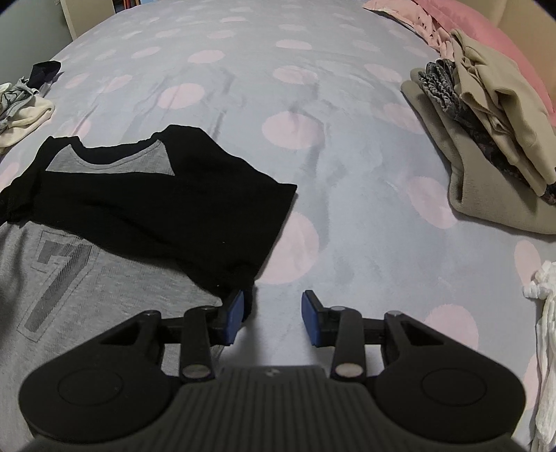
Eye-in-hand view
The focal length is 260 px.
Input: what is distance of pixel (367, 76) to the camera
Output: It's roughly 36.7 cm from the lens.
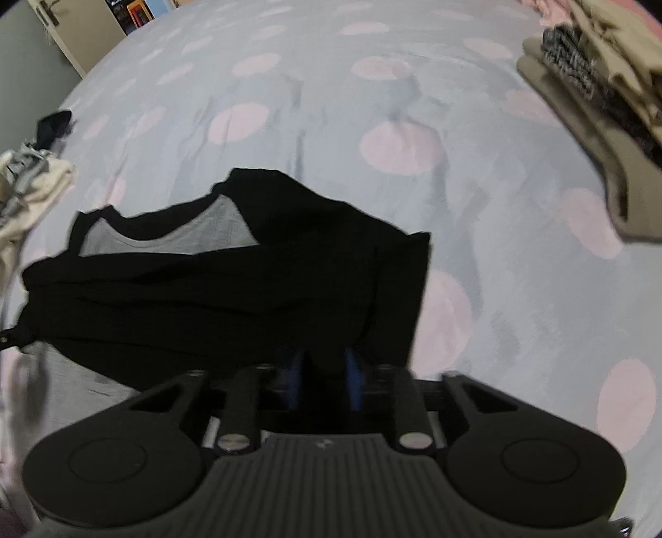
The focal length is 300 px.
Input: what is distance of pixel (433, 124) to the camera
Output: It's roughly 24.9 cm from the lens.
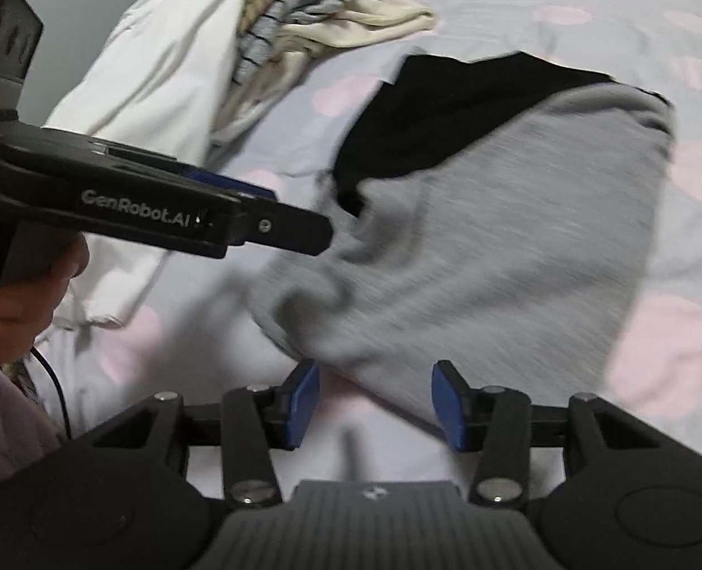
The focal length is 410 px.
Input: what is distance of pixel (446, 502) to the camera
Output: It's roughly 5.4 cm from the lens.
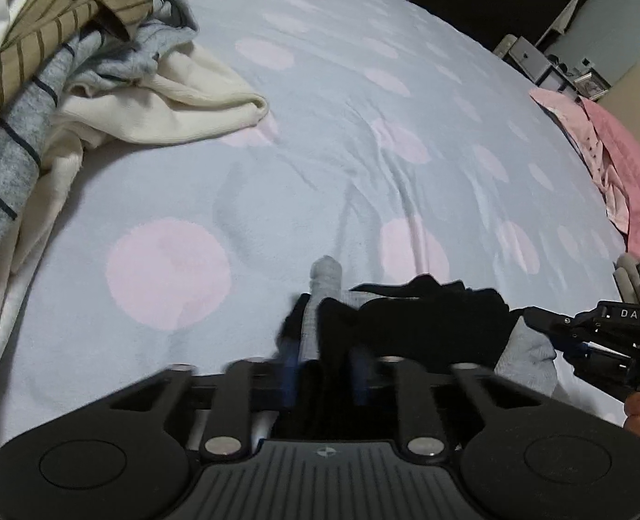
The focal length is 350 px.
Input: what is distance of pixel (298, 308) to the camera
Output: It's roughly 19.6 cm from the lens.
